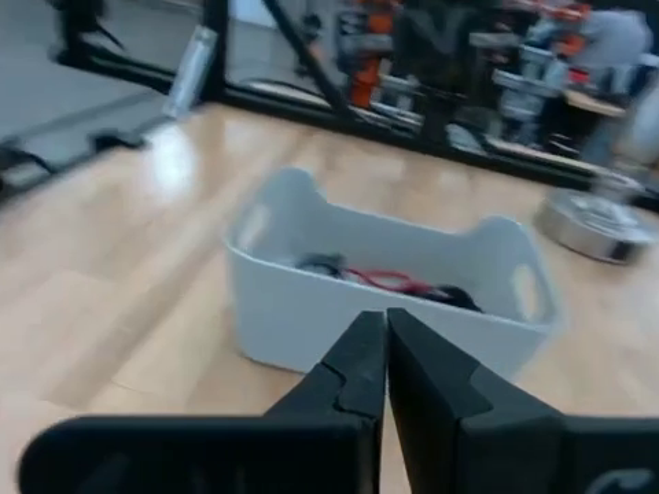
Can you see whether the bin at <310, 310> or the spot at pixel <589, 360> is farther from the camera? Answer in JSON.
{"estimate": "spot at pixel <589, 360>"}
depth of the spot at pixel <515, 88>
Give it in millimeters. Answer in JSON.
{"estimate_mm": 1997}
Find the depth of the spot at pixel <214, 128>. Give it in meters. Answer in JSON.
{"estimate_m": 0.611}
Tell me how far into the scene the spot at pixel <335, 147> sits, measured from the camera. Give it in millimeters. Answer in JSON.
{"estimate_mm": 637}
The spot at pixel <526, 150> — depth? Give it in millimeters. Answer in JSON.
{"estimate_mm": 742}
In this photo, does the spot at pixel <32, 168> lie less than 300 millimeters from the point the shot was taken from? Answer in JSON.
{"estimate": false}
